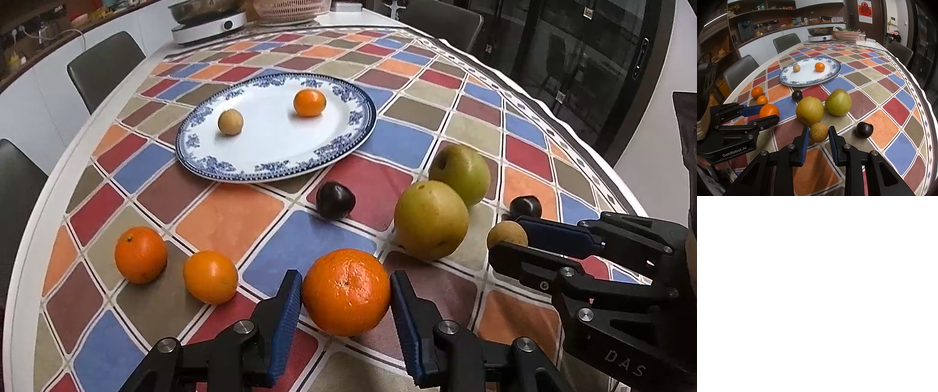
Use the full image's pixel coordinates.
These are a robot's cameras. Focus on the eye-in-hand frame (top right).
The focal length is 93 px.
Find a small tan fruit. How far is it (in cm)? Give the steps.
Location: (819, 132)
Opposite edges: (817, 143), (820, 122)
Apparent span = sqrt((820 - 817)^2 + (143 - 122)^2) = 21 px
True span ≈ 2.7 cm
Distance = focal length * true span / apparent span = 93 * 2.7 / 21 = 12.0 cm
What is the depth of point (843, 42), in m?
0.657
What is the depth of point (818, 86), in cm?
24.6
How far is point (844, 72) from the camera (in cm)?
28.3
